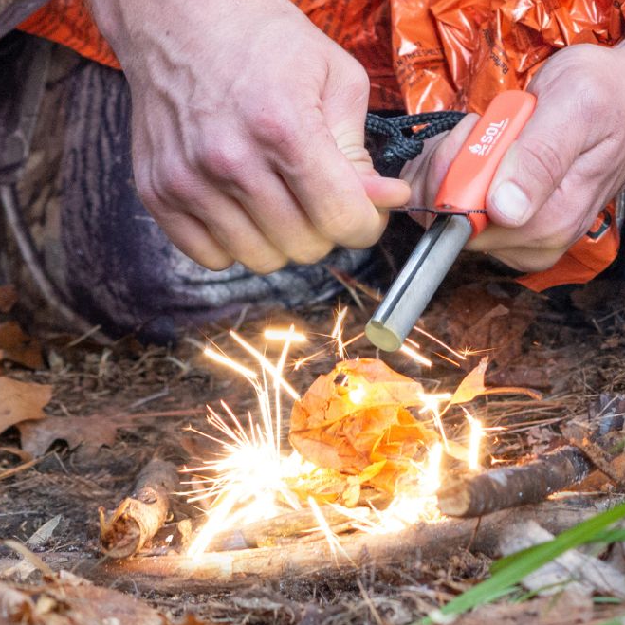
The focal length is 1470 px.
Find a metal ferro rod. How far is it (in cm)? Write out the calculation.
Location: (417, 282)
Opposite edges: (376, 346), (460, 216)
Apparent size = √((460 - 376)² + (346 - 216)²) = 155 px
Real size ≈ 6.5 cm
Distance = focal length × real size / apparent size = 1470 × 6.5 / 155 = 61.6 cm
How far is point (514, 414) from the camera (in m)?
0.730
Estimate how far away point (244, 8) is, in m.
0.641
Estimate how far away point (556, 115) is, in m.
0.651
